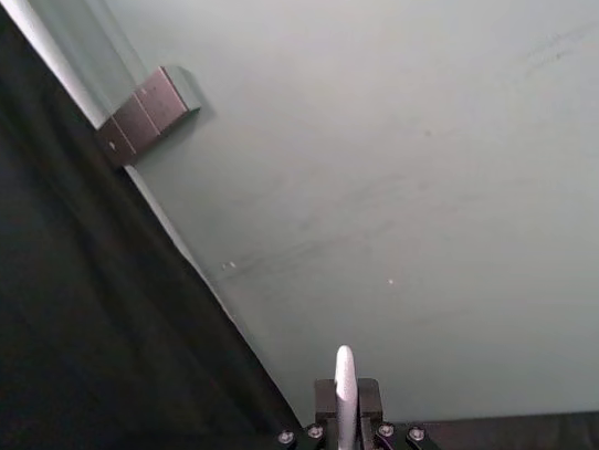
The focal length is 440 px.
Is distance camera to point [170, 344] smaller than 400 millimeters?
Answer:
no
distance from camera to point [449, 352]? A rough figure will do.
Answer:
781 millimeters
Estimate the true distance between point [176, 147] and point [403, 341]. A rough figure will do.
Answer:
583 millimeters
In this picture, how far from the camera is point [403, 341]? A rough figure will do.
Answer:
817 millimeters
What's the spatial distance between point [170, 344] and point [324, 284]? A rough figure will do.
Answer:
380 millimeters
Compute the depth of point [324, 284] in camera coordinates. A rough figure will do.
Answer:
849 millimeters
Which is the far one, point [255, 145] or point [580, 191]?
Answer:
point [255, 145]
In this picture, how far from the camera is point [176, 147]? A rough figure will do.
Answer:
875 millimeters
